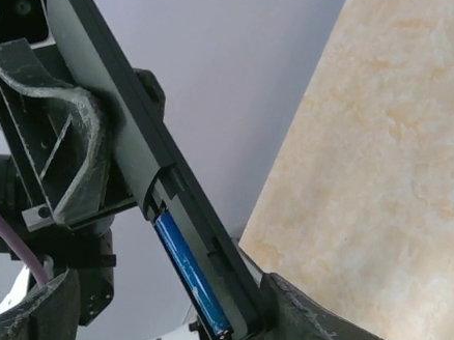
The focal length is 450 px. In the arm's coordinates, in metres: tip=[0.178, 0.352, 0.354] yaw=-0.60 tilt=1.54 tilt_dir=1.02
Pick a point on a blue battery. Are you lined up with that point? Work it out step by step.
Blue battery: at (164, 224)
Going straight down, the gripper lands at: (177, 283)
Gap right in the image ≈ 0.011 m (as if seen from straight overhead; perspective puts the point's pixel left of the landing spot)
Gap up in the image ≈ 0.015 m
Image right, in the arm's axes = (cos(yaw), sin(yaw)) = (cos(-0.60), sin(-0.60)) = (0.825, -0.565)
Image up, in the arm's axes = (-sin(yaw), cos(yaw)) = (0.565, 0.825)
Move = gap right × image right + gap up × image up = 0.011 × (0.825, -0.565) + 0.015 × (0.565, 0.825) = (0.018, 0.006) m
Target = tip + move = (0.178, 0.352) + (0.018, 0.006) = (0.196, 0.358) m
Length of the move = √(0.018² + 0.006²) = 0.019 m
Lined up (within 0.02 m)? 0.019 < 0.02, so yes
